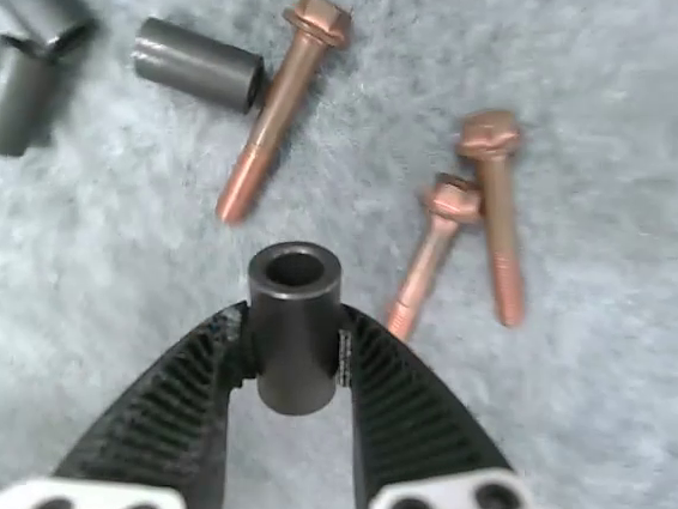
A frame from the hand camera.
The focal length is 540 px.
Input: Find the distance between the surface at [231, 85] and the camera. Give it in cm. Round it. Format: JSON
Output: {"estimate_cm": 15}
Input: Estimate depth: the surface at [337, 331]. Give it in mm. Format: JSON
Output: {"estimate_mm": 124}
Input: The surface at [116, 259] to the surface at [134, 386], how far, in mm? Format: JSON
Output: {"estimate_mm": 103}
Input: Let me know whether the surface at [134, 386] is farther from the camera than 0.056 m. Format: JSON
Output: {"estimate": true}
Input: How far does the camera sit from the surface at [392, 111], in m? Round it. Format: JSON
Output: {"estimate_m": 0.17}
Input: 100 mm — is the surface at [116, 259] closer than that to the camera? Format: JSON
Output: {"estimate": false}
